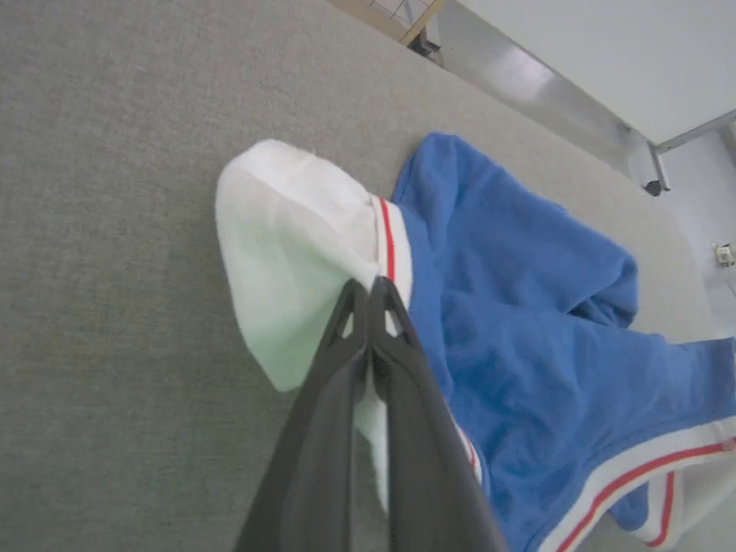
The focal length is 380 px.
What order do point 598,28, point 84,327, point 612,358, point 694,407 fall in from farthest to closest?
point 598,28, point 694,407, point 612,358, point 84,327

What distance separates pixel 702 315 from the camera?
1.546 feet

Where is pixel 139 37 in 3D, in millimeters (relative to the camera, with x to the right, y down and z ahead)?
(-102, -107, 155)

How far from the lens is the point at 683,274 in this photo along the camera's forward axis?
0.472 m

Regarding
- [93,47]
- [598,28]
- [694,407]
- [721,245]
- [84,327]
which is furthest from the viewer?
[721,245]

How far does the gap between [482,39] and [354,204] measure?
1.121m

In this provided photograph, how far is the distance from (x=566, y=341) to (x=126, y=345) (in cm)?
19.7

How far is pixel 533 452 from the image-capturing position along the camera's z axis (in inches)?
7.31

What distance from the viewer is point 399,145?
0.228m

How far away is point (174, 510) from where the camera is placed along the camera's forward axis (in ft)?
0.408

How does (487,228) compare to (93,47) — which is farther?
(487,228)

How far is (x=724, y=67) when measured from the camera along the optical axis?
105.5cm

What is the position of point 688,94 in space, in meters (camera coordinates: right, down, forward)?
(1.030, -0.583, 1.165)

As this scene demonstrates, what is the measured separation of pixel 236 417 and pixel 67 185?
0.344ft

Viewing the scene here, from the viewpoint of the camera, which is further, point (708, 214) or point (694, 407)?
point (708, 214)

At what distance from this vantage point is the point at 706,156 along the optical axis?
196.7cm

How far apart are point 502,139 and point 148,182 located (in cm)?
26.7

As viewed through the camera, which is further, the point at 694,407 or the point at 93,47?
the point at 694,407

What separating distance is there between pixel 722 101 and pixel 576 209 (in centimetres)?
138.7

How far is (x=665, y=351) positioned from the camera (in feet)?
0.711

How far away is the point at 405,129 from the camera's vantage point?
0.236 meters

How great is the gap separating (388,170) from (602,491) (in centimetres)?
21.0

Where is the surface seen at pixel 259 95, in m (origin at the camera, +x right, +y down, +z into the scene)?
(-0.055, -0.092, 0.182)
